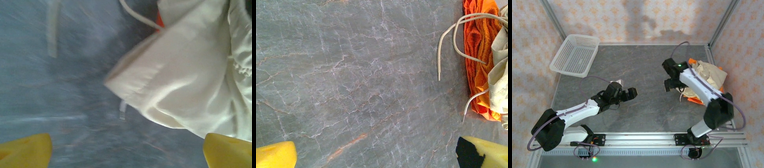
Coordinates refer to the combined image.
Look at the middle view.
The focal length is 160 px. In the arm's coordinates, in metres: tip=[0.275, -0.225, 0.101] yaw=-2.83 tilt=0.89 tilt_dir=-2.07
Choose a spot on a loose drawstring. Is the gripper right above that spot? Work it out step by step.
Loose drawstring: at (440, 45)
Going straight down, the gripper lands at: (316, 129)
Offset right in the image ≈ 0.245 m
Offset up in the image ≈ 0.138 m
Image right, in the arm's axes = (cos(yaw), sin(yaw)) = (cos(-2.83), sin(-2.83)) = (-0.952, -0.307)
Image up, in the arm's axes = (-sin(yaw), cos(yaw)) = (0.307, -0.952)
Move = offset right * image right + offset up * image up = 0.245 * (-0.952, -0.307) + 0.138 * (0.307, -0.952) = (-0.191, -0.207) m
New position = tip + move = (0.275, -0.225) + (-0.191, -0.207) = (0.084, -0.432) m
Distance to move = sqrt((-0.191)^2 + (-0.207)^2) = 0.282 m
Lined up (within 0.02 m)? 0.282 >= 0.02, so no
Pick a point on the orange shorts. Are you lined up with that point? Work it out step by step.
Orange shorts: at (479, 47)
Going straight down, the gripper lands at: (316, 129)
Offset right in the image ≈ 0.379 m
Offset up in the image ≈ 0.154 m
Image right, in the arm's axes = (cos(yaw), sin(yaw)) = (cos(-2.83), sin(-2.83)) = (-0.952, -0.307)
Image up, in the arm's axes = (-sin(yaw), cos(yaw)) = (0.307, -0.952)
Move = offset right * image right + offset up * image up = 0.379 * (-0.952, -0.307) + 0.154 * (0.307, -0.952) = (-0.314, -0.263) m
New position = tip + move = (0.275, -0.225) + (-0.314, -0.263) = (-0.039, -0.488) m
Distance to move = sqrt((-0.314)^2 + (-0.263)^2) = 0.410 m
Lined up (within 0.02 m)? 0.410 >= 0.02, so no
